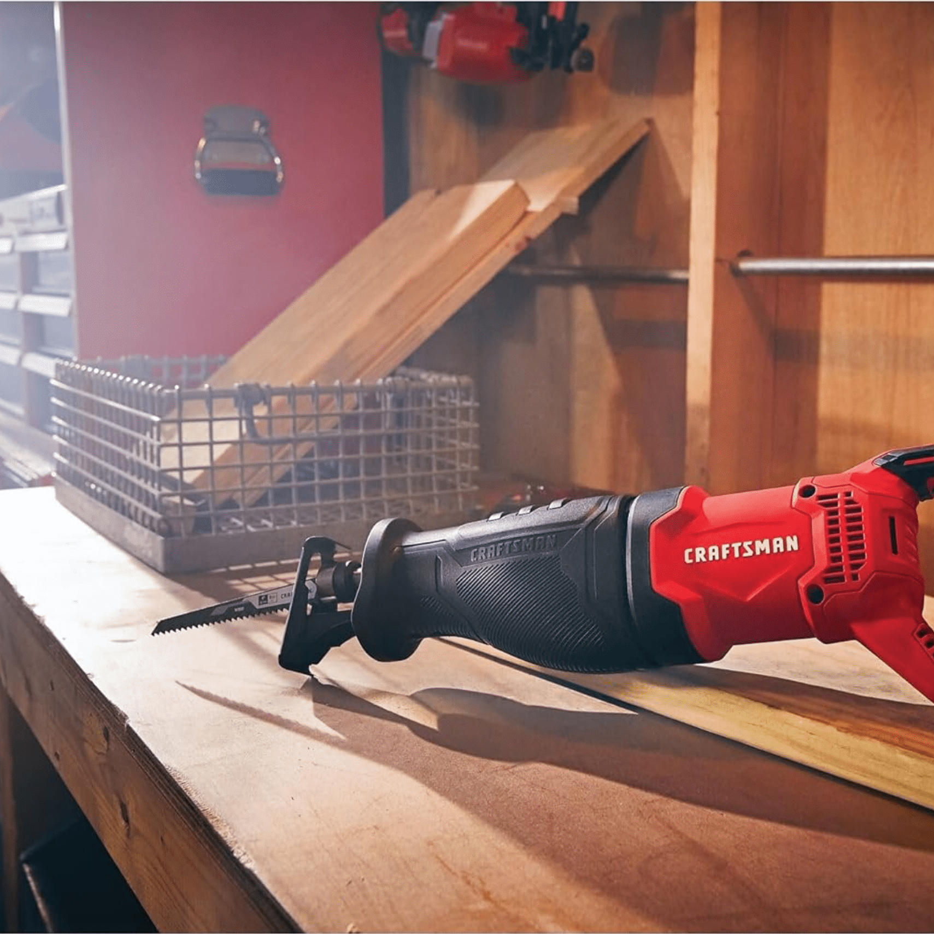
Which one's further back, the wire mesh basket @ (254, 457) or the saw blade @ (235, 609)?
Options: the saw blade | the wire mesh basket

the wire mesh basket

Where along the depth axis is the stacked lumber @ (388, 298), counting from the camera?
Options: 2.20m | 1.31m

1.31m

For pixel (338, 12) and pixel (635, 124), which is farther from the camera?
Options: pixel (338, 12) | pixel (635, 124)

pixel (338, 12)

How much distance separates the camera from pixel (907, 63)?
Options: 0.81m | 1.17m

1.17m

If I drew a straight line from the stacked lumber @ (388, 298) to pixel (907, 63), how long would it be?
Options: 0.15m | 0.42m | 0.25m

0.42m

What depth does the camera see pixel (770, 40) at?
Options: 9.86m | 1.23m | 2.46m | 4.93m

1.23m

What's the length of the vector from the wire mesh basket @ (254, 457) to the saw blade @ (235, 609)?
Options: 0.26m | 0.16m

0.26m

